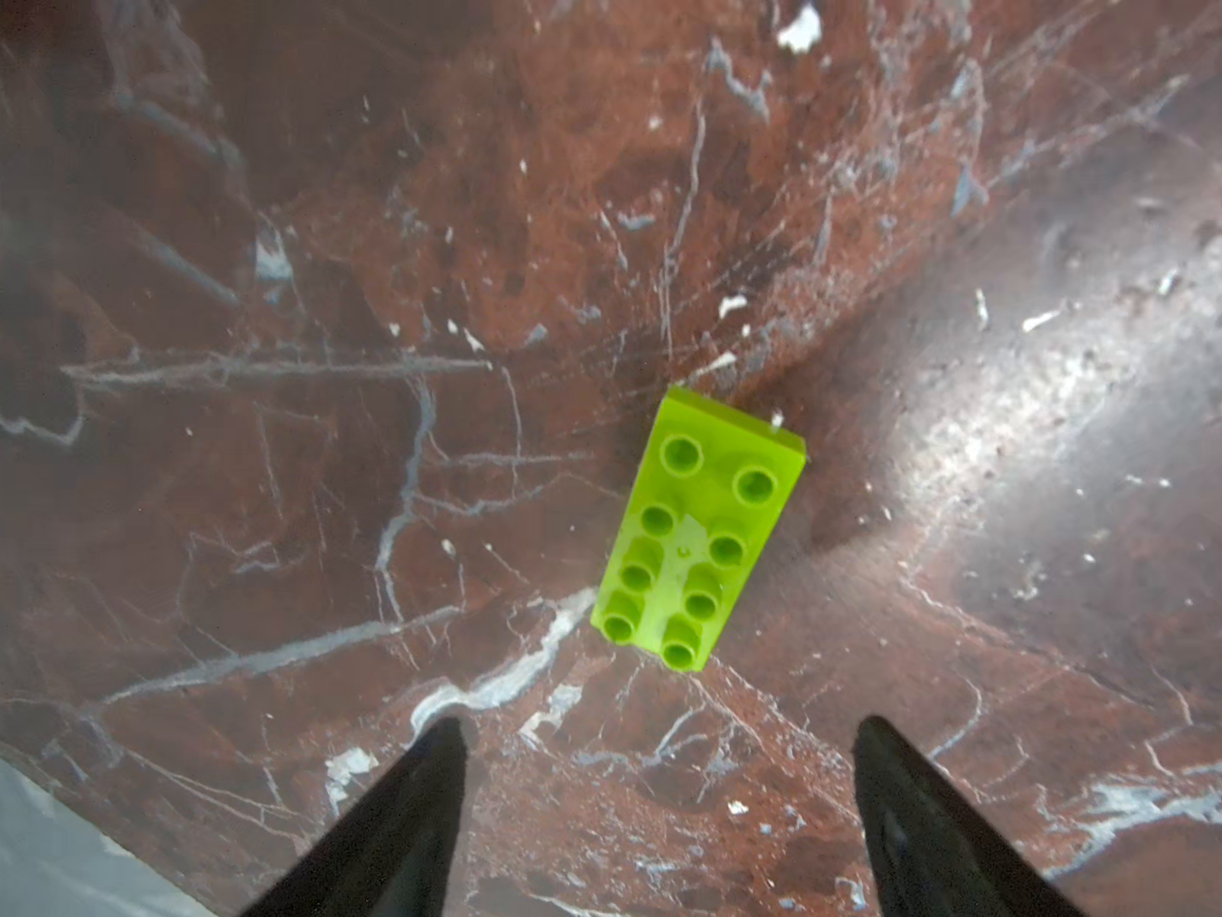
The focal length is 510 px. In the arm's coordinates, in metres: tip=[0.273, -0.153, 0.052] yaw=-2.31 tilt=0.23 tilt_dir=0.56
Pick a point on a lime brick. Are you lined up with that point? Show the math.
Lime brick: at (696, 529)
Where the gripper would land: (688, 629)
Offset right in the picture ≈ 0.000 m
Offset up in the picture ≈ 0.023 m
Picture right, in the arm's axes = (cos(yaw), sin(yaw)) = (cos(-2.31), sin(-2.31)) = (-0.674, -0.739)
Picture up, in the arm's axes = (-sin(yaw), cos(yaw)) = (0.739, -0.674)
Move = offset right × picture right + offset up × picture up = 0.000 × (-0.674, -0.739) + 0.023 × (0.739, -0.674) = (0.017, -0.016) m
Goal = tip + move = (0.273, -0.153) + (0.017, -0.016) = (0.290, -0.169) m
Length of the move = √(0.017² + (-0.016)²) = 0.023 m
Lined up (within 0.02 m)? 0.023 ≥ 0.02, so no
